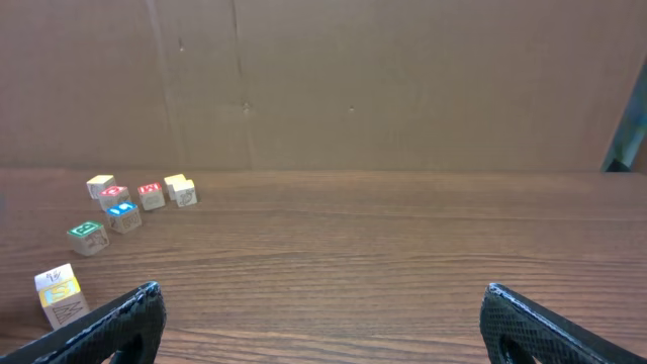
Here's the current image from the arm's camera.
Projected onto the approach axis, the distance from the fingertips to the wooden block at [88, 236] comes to twenty-six centimetres.
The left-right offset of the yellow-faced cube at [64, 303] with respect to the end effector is twenty-four centimetres to the left.
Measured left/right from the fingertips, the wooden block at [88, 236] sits twenty-nine centimetres to the left.
